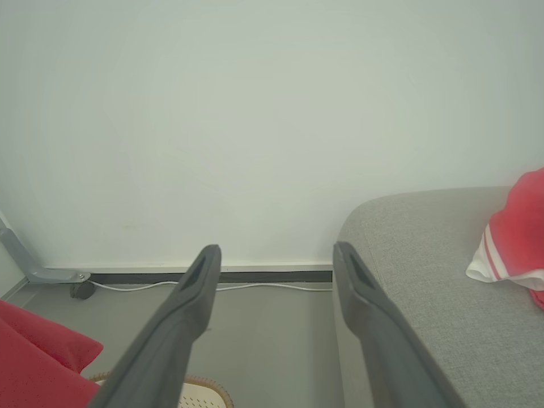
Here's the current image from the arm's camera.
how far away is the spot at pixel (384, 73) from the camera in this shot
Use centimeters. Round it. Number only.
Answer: 56
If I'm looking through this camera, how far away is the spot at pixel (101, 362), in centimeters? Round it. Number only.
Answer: 62
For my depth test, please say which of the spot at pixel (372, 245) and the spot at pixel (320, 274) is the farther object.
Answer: spot at pixel (320, 274)
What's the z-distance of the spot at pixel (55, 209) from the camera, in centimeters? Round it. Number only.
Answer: 79
